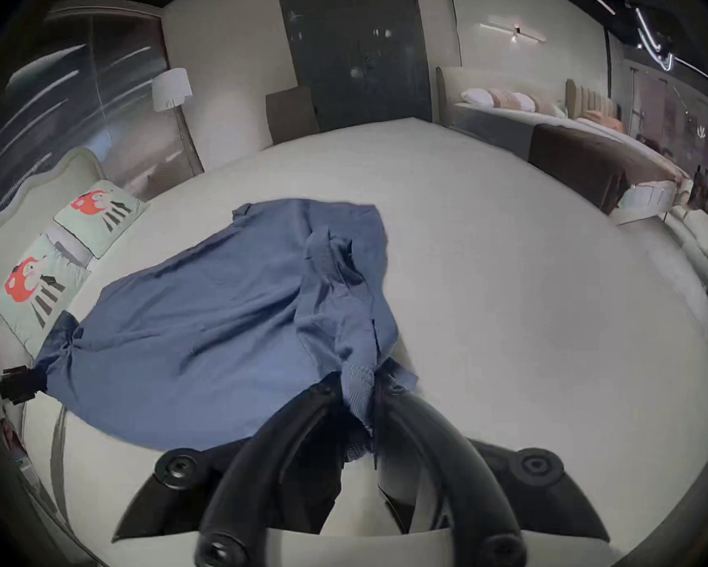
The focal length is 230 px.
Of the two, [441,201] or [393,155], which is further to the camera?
[393,155]

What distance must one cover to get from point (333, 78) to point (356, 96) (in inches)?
12.65

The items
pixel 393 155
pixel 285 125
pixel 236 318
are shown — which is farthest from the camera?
pixel 285 125

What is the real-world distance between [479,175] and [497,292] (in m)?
0.292

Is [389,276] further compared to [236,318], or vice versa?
[389,276]

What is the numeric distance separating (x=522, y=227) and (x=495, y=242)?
2.36 inches

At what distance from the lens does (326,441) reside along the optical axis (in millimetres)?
74

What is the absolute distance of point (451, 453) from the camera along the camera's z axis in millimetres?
55

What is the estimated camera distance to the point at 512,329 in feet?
0.528

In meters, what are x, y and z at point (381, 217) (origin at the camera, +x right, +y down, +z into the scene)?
(0.037, -0.089, 0.304)

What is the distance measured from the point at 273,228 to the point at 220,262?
7.8cm

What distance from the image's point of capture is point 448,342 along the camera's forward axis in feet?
0.550

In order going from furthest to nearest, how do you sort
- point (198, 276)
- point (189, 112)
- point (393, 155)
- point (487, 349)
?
1. point (189, 112)
2. point (393, 155)
3. point (198, 276)
4. point (487, 349)

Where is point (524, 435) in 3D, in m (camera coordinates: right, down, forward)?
(0.109, 0.101, 0.104)

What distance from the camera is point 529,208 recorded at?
271mm

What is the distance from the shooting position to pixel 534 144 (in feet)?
3.379

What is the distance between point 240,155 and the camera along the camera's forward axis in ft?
7.135

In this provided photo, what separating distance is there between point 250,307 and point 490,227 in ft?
0.926

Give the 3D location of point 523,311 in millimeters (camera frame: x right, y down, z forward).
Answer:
(148, 26, 169)

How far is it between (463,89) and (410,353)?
2896 millimetres

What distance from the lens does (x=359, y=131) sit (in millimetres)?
829

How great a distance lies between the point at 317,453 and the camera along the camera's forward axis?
2.68 inches

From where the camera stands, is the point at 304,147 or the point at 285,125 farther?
the point at 285,125
